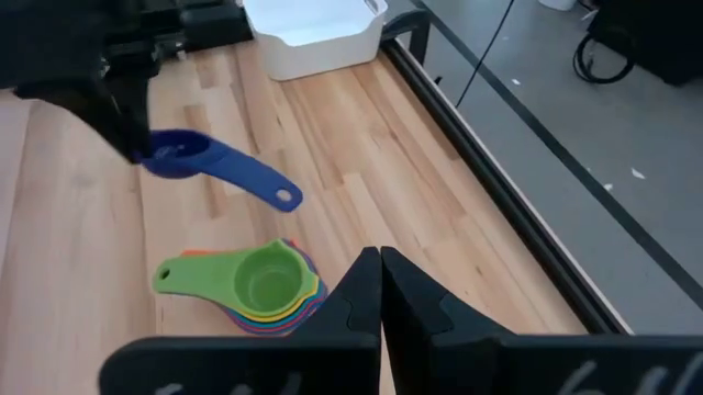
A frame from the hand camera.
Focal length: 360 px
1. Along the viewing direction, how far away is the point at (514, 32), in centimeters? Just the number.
221.1
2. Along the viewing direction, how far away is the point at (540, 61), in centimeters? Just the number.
203.9
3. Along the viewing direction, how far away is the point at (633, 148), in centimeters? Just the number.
167.4
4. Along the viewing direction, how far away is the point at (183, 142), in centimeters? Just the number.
26.1
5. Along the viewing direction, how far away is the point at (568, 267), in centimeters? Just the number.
36.4
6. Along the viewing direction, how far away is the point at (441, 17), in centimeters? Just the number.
230.2
